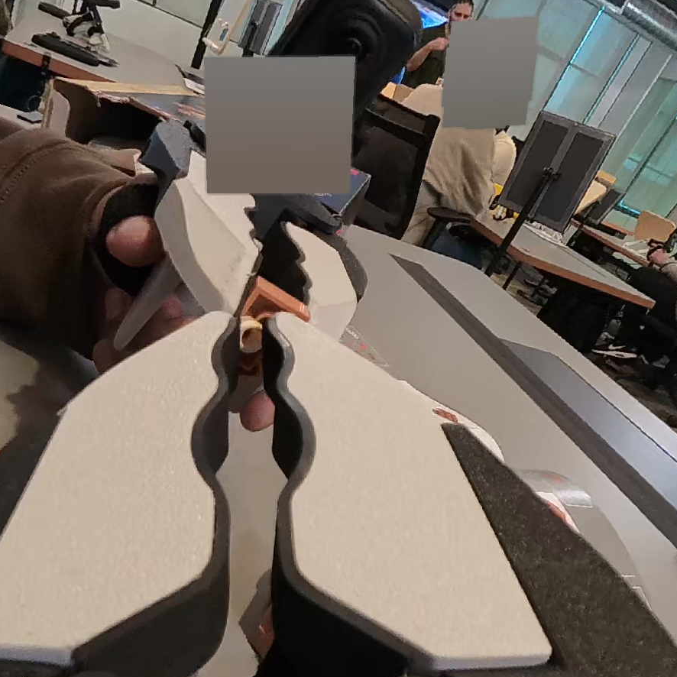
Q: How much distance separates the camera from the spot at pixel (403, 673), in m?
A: 0.064 metres.
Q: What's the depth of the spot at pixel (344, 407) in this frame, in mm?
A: 100 millimetres.
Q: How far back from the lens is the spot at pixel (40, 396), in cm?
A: 26.1 centimetres.
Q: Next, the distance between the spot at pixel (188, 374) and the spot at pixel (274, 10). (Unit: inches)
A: 162.2 inches.
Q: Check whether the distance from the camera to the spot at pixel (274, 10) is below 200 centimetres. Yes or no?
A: No.
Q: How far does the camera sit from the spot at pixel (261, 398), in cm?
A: 19.1 centimetres.
